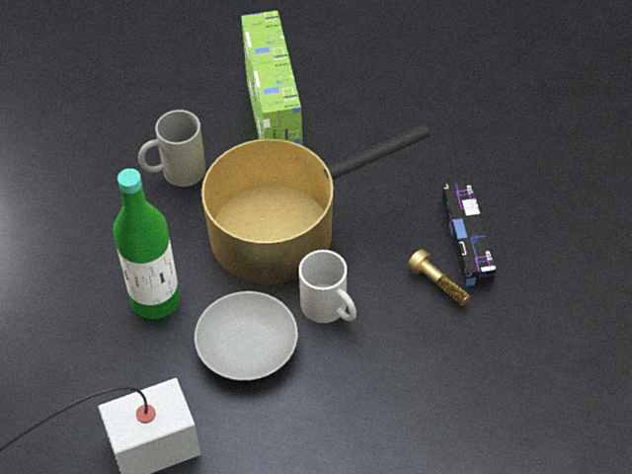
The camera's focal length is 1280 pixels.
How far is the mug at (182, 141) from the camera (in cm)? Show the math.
True size ≈ 11.4 cm
Edges: (165, 176), (195, 116)
Size in the image = sqrt((195 - 165)^2 + (176 - 116)^2) = 67 px
Distance from the camera = focal length * true size / size in the image = 1280 * 11.4 / 67 = 217.8 cm
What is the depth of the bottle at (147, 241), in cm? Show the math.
True size ≈ 7.4 cm
Edges: (117, 249), (168, 237)
Size in the image = sqrt((168 - 117)^2 + (249 - 237)^2) = 52 px
Distance from the camera = focal length * true size / size in the image = 1280 * 7.4 / 52 = 182.2 cm
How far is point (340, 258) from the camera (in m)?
1.905
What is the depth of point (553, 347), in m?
1.917
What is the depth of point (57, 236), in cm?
205.1
